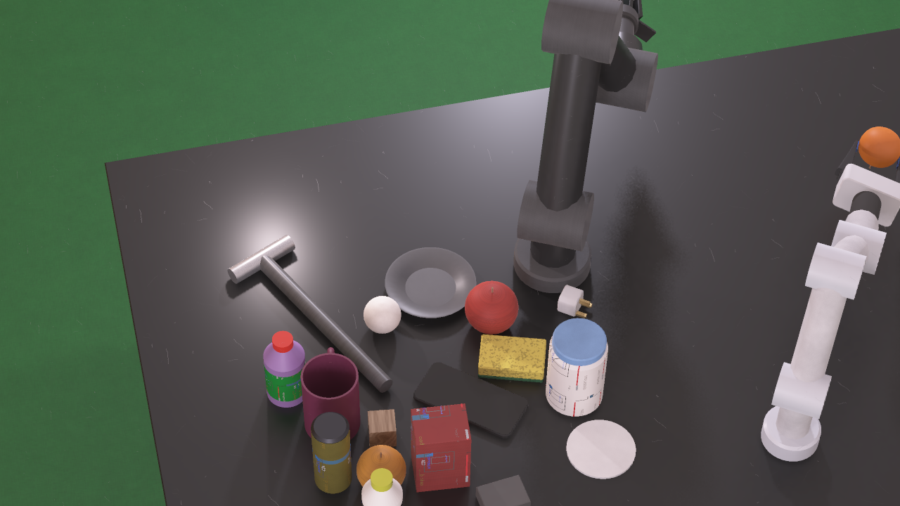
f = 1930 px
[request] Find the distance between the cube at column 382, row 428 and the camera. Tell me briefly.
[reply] 2.77 metres, roughly.
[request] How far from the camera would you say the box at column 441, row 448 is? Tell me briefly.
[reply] The box at column 441, row 448 sits about 2.67 metres away.
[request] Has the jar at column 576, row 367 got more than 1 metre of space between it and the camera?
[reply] yes
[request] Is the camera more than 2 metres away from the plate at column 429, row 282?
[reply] yes
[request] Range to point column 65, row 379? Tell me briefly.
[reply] Looks like 3.63 metres.
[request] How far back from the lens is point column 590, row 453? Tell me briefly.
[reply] I'd estimate 2.78 metres.
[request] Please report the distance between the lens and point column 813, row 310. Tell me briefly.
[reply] Maybe 2.67 metres.
